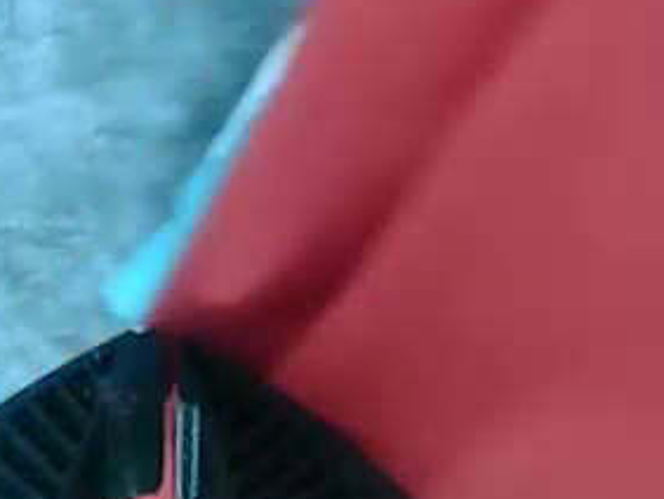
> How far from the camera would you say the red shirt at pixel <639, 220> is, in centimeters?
It's about 13.6 cm away.
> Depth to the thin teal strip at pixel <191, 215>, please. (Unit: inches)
5.5 in from the camera.
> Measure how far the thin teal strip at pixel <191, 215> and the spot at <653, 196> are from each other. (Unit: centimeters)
About 5.8 cm.
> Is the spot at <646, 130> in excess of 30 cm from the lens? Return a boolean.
false
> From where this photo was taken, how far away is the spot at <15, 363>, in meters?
Approximately 0.171 m.
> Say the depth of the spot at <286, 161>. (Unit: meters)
About 0.134 m.
